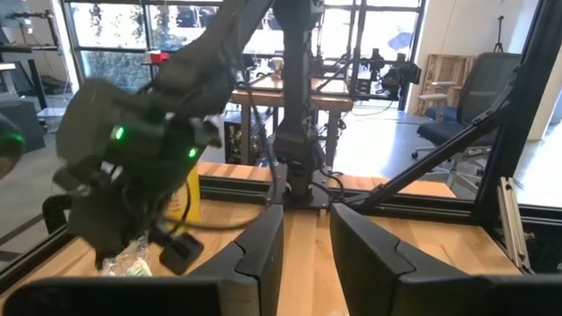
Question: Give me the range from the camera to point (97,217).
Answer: 0.26 metres

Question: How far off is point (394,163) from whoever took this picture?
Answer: 2.86 metres

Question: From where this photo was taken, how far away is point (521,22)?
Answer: 3.62 metres

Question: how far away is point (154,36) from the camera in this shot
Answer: 4.54 metres

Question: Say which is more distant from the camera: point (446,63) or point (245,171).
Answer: Point (446,63)

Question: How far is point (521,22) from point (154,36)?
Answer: 5.10 metres

